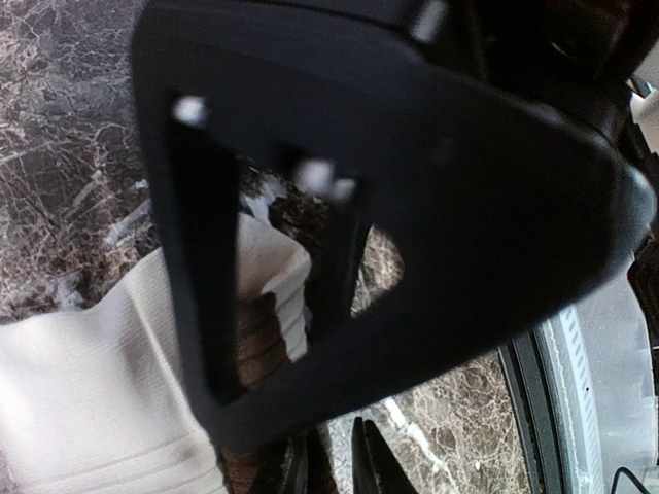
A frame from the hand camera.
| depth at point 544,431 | 0.178 metres |
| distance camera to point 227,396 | 0.067 metres |
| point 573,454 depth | 0.191 metres |
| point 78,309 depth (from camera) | 0.082 metres |
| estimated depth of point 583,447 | 0.202 metres |
